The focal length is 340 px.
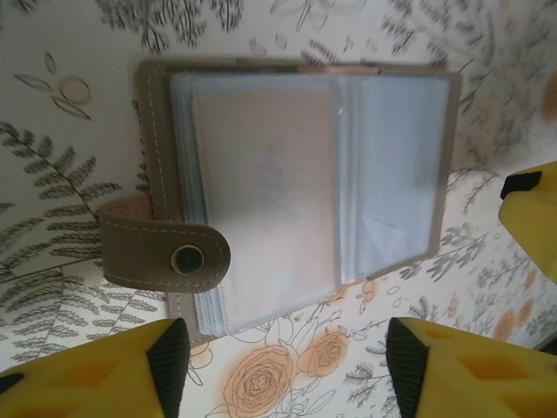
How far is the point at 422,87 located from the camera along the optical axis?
161mm

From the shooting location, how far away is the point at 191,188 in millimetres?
115

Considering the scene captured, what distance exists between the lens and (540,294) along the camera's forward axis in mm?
339

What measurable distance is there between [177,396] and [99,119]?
81 mm

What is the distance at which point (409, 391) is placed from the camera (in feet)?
0.259

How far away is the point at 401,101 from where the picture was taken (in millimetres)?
159

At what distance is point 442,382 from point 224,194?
84 millimetres

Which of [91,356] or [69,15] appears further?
[69,15]

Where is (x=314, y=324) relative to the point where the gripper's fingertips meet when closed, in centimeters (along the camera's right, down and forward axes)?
(1.5, 2.4, 7.7)

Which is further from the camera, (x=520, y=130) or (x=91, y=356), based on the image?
(x=520, y=130)

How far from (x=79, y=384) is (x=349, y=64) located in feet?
0.470

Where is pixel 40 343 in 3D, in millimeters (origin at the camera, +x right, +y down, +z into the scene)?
(-76, 42, 105)

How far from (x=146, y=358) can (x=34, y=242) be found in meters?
0.058

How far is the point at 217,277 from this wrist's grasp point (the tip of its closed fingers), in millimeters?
28

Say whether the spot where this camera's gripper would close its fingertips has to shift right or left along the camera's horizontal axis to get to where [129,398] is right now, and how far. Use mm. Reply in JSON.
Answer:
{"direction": "left", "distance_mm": 29}

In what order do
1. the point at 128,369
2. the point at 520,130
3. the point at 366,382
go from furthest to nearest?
the point at 520,130 > the point at 366,382 > the point at 128,369

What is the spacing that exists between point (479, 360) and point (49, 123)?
122mm

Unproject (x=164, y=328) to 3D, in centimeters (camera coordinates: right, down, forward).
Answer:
(-2.8, 2.9, 8.2)

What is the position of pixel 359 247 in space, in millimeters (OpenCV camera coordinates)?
(37, 18, 161)

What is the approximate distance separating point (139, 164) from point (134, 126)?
1.2cm

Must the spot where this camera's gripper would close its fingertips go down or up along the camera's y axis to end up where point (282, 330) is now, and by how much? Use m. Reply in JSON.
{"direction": "down", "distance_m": 0.023}

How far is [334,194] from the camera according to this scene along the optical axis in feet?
0.480

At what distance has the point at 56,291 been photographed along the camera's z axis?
105 mm

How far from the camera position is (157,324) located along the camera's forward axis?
0.085m

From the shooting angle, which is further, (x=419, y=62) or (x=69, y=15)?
(x=419, y=62)

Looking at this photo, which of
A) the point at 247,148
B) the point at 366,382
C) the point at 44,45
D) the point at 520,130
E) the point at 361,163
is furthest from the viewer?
the point at 520,130

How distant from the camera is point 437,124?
0.172 m
